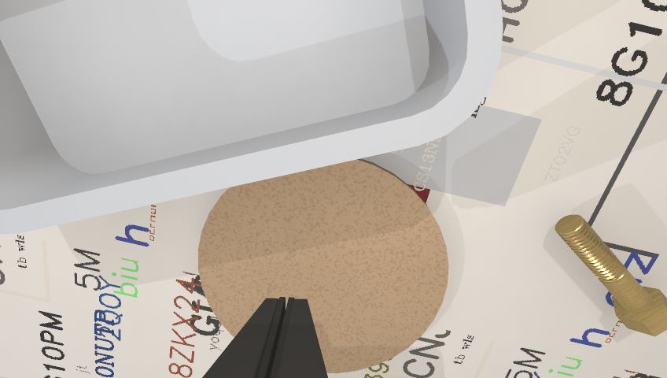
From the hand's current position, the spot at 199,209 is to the left.
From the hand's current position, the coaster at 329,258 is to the right.
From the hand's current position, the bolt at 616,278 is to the right.
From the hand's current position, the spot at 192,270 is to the left.
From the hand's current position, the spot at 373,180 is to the right.
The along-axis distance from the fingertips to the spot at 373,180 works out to 3 cm.
